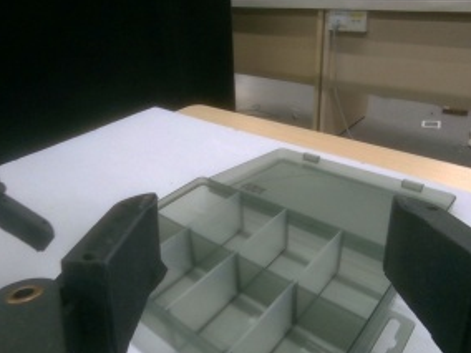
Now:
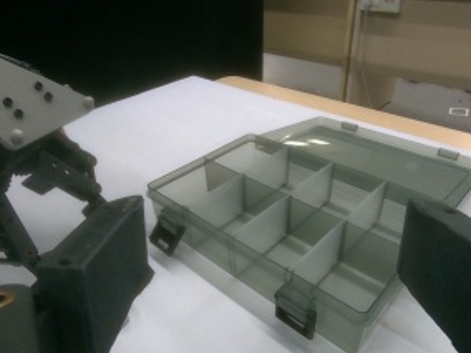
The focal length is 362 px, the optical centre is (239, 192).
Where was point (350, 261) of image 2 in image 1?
[305, 324]
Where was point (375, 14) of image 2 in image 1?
[343, 33]
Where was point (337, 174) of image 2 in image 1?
[293, 221]
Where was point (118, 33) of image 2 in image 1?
[81, 63]
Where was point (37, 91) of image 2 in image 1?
moved
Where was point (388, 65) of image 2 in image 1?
[359, 82]
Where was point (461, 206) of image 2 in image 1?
hidden
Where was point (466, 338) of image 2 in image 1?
on the gripper
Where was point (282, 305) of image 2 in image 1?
out of view
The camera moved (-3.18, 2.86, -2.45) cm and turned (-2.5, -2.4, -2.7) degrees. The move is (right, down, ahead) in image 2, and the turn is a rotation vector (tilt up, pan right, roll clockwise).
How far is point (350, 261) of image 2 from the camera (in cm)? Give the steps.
Match in image 1: (305, 324)
Lens distortion: small
Corrected for the turn = (305, 324) rotated by (2.5, 2.4, 2.7) degrees = (314, 311)
Disparity in y = 311 - 261 = 50 px
Pixels from centre = 311 - 192 = 119 px
Depth = (focal length × move down - pixels from centre × move ahead) / disparity = (362 × 2.86 - 119 × (-2.45)) / 50 = (1035.32 - (-291.55)) / 50 = 1326.87 / 50 = 26.5 cm
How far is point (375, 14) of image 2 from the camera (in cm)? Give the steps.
Match in image 1: (343, 33)
Lens distortion: small
Corrected for the turn = (343, 33) rotated by (2.5, 2.4, 2.7) degrees = (370, 17)
Disparity in x = 370 - 375 = -5 px, too small to triangulate
Depth by eye ≈ 154.1 cm
